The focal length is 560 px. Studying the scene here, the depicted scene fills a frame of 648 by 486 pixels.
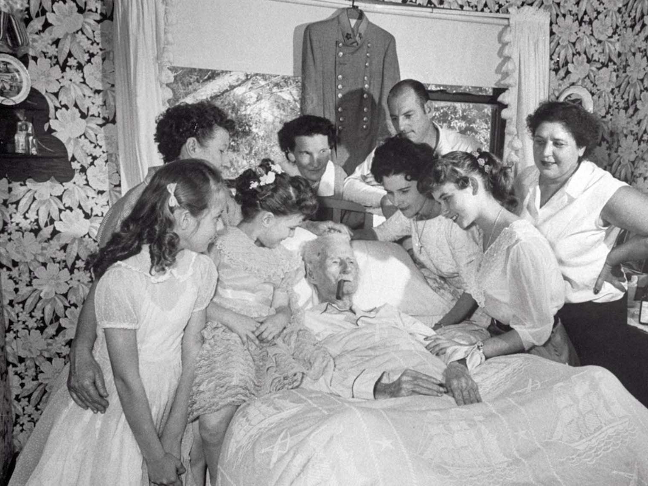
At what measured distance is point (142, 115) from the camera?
2.41 meters

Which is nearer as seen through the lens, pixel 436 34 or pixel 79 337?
pixel 79 337

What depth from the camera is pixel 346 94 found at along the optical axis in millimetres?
2623

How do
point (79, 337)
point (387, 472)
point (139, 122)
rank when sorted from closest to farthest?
point (387, 472) → point (79, 337) → point (139, 122)

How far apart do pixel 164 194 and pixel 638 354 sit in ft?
6.56

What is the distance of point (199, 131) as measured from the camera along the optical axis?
2.37 m

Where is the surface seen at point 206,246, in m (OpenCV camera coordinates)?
(-0.43, 0.01, 2.02)

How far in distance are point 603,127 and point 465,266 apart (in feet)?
3.43

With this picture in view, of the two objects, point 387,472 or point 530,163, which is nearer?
point 387,472

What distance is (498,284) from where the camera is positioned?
7.65ft

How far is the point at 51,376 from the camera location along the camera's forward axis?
8.81ft

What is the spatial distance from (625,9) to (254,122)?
1977 millimetres

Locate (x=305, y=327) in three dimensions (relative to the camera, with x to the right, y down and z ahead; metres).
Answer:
(-0.08, 0.36, 2.37)

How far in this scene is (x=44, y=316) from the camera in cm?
264

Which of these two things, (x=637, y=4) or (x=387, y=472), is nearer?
(x=387, y=472)

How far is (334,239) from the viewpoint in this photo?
2572mm

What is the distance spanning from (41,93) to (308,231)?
1321 mm

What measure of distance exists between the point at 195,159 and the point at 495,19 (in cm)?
174

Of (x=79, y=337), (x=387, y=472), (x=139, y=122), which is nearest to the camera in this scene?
(x=387, y=472)

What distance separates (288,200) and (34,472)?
4.41ft

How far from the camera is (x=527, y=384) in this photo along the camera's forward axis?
2.03m

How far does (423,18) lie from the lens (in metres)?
2.71

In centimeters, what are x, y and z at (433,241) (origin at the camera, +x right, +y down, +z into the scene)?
(52, -1, 262)
